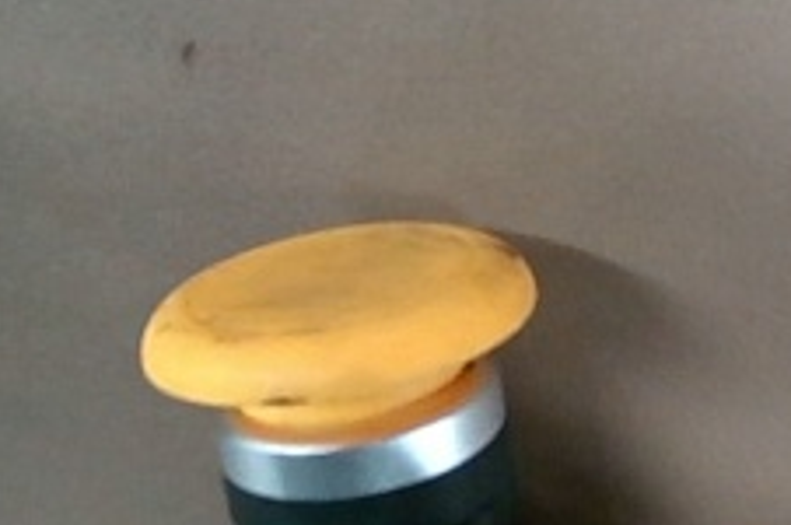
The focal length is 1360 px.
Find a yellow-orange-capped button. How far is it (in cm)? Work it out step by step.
Pixel: (327, 337)
Edge pixels: (154, 381), (534, 286)
Apparent size = √((534 − 154)² + (381 − 286)²) = 392 px
Physical size ≈ 3.8 cm
Depth = focal length × physical size ÷ apparent size = 1360 × 3.8 ÷ 392 = 13.2 cm
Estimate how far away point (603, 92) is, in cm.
14.4
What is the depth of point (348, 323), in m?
0.128
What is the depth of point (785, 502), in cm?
15.0
